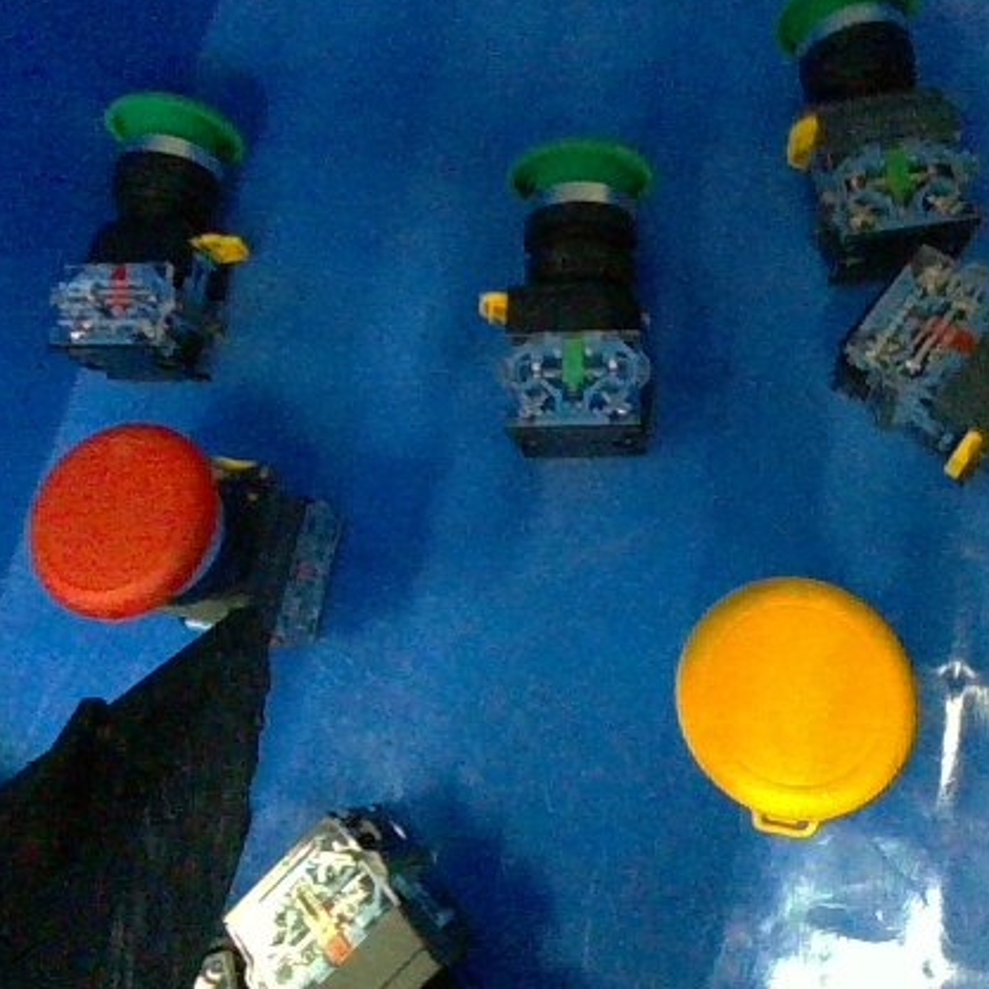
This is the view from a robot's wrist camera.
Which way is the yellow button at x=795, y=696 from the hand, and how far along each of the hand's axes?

1.0in right, 1.4in down, 1.0in forward.

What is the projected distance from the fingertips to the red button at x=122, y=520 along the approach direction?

Around 2.5in.

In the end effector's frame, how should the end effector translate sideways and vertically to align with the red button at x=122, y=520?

3.5in left, 1.2in down.

